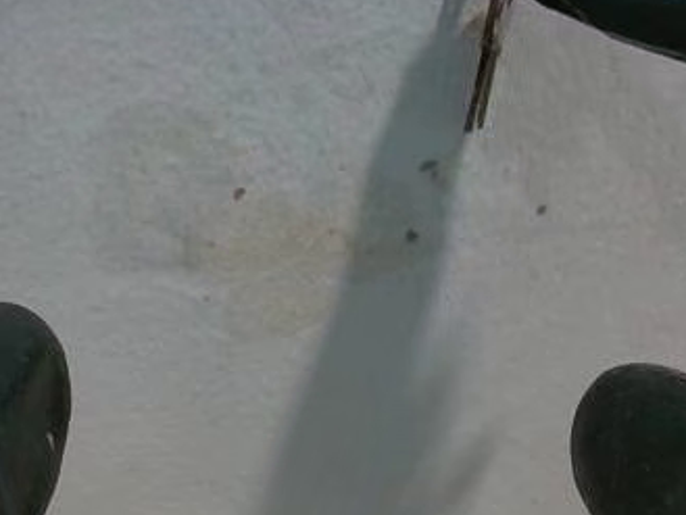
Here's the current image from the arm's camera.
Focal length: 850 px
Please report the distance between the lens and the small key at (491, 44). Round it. Depth: 29 cm.
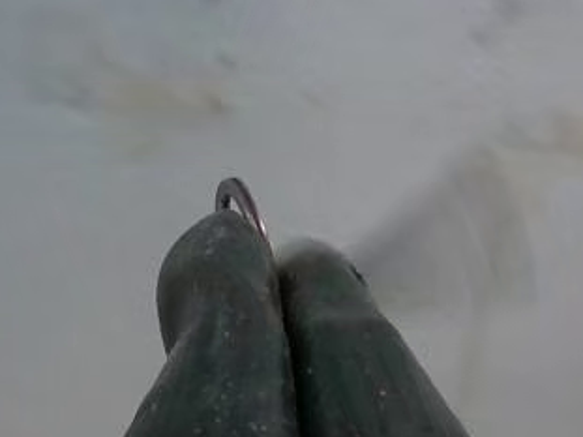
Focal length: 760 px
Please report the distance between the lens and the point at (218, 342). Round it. Depth: 7 cm.
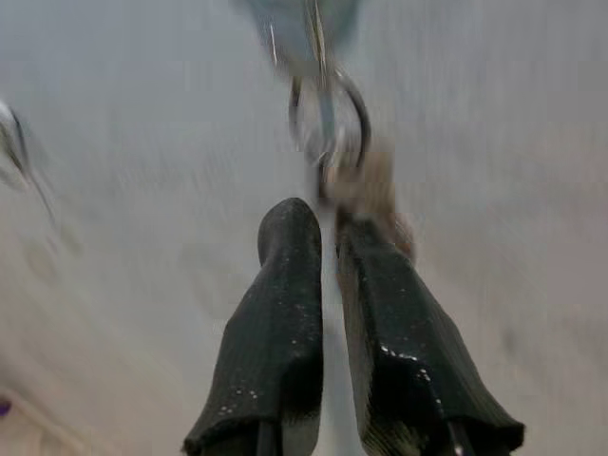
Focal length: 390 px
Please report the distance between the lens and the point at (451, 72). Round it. Depth: 9 cm.
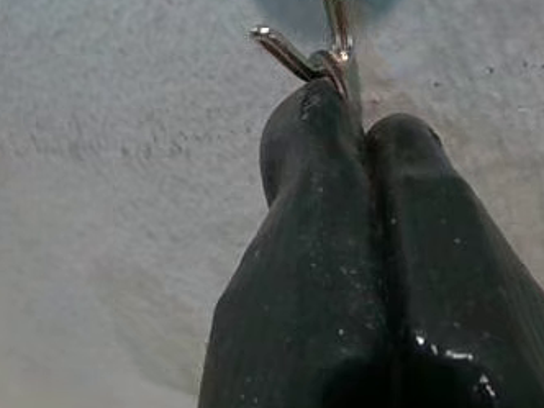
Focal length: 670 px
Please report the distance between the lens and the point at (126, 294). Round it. Depth: 21 cm.
